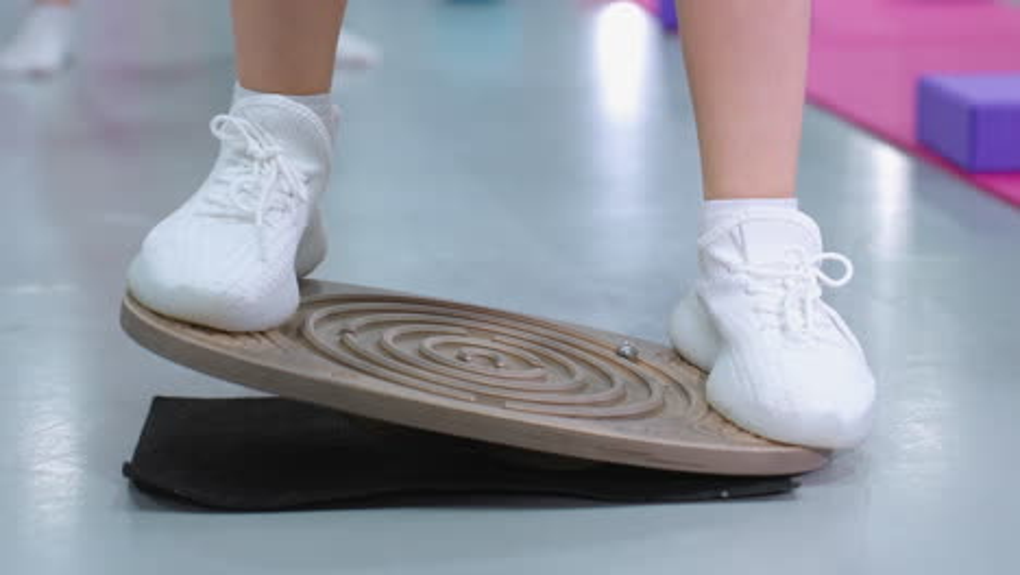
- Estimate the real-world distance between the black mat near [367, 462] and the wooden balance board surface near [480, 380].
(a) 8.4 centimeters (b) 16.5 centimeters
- a
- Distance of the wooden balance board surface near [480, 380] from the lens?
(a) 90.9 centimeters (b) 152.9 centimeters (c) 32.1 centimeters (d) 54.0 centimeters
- b
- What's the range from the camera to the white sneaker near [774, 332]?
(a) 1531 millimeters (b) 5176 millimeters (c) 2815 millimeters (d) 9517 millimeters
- a
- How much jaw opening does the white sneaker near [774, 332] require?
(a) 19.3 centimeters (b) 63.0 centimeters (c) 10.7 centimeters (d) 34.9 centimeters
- c
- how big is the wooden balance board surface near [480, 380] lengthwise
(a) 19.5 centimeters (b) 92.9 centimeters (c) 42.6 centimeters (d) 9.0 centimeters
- c
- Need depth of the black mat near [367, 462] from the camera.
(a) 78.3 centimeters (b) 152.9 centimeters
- b
